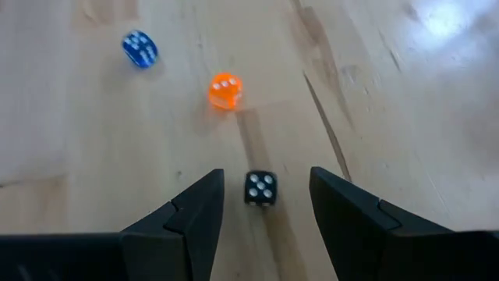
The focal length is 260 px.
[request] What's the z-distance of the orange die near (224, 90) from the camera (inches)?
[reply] It's about 5.0in away.
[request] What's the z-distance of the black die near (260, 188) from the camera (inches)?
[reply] It's about 4.2in away.
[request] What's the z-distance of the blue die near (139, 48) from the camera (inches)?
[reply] It's about 5.4in away.
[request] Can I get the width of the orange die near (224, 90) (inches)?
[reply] Something like 0.7in.
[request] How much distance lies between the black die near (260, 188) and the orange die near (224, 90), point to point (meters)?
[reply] Estimated: 0.052m.
